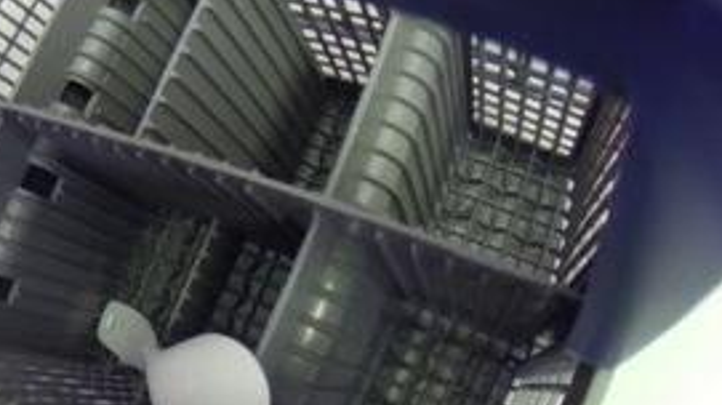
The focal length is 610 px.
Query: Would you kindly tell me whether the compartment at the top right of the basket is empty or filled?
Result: It looks empty.
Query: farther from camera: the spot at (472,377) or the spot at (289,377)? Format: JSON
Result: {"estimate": "spot at (472,377)"}
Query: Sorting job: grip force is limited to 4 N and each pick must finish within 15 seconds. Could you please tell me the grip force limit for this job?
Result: 4 N
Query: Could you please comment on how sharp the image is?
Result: The image is somewhat soft, and the dark blue shape on the right is especially blurry.
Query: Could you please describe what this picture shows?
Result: A close view into a grey plastic basket with divided compartments and lattice sides, with a white spoon-like object at the lower left and a blurry dark blue shape at the upper right.
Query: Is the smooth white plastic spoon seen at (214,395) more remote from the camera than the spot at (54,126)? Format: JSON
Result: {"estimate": false}
